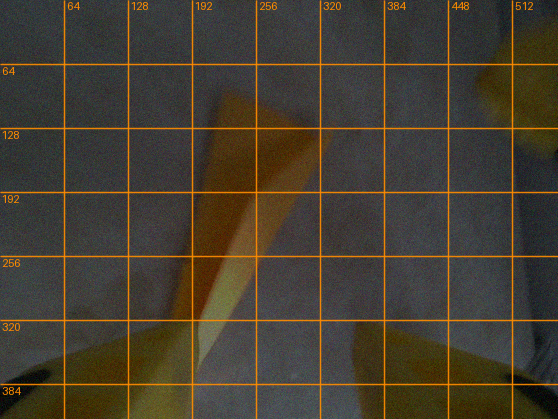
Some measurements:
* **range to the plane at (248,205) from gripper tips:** 12 cm
